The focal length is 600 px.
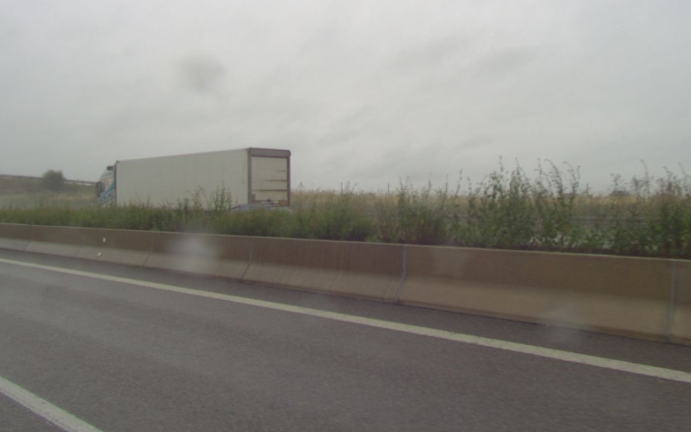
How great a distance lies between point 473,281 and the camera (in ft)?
25.1

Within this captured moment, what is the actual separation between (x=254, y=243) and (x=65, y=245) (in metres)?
8.03

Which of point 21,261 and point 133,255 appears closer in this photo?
point 133,255

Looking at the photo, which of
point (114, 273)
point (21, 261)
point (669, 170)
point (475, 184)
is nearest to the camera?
point (669, 170)

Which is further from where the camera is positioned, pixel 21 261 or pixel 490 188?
pixel 21 261

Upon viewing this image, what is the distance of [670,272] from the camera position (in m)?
6.06

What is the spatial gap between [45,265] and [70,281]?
405 centimetres

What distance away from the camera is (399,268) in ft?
28.1

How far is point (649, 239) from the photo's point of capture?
7.24 metres

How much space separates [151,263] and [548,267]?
8.91 metres

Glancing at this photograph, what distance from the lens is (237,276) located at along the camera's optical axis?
10.8 m

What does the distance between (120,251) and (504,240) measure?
31.4ft

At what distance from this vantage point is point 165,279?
11.8 metres

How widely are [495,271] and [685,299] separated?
2.16 metres

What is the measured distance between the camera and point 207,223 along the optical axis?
44.3ft

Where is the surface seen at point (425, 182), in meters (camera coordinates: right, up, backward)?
(1.26, 0.52, -9.34)

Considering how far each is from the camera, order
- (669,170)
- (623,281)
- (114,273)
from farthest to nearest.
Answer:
(114,273), (669,170), (623,281)

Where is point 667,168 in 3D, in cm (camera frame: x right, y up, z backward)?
(408, 58, -743)

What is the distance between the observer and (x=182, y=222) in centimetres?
1400

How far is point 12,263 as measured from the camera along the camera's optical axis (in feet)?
51.2

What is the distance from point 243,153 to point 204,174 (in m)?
3.51

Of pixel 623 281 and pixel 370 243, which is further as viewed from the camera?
pixel 370 243

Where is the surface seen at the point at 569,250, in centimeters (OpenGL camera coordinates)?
(295, -44, -779)
